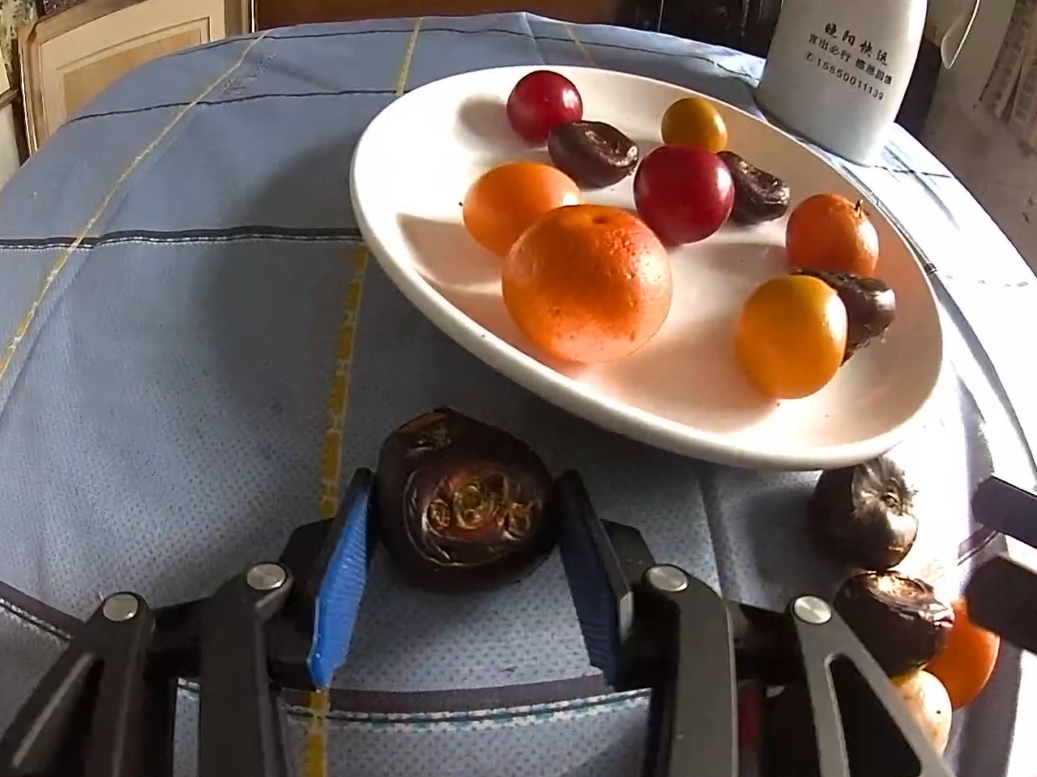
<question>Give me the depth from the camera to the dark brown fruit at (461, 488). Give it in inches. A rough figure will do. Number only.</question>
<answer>4</answer>
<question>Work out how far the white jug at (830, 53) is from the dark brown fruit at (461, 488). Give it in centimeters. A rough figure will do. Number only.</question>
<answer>44</answer>
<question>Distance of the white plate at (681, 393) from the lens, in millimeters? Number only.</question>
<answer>139</answer>
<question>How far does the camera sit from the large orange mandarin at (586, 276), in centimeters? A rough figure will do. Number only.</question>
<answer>12</answer>
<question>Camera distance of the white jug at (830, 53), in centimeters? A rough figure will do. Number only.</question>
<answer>27</answer>
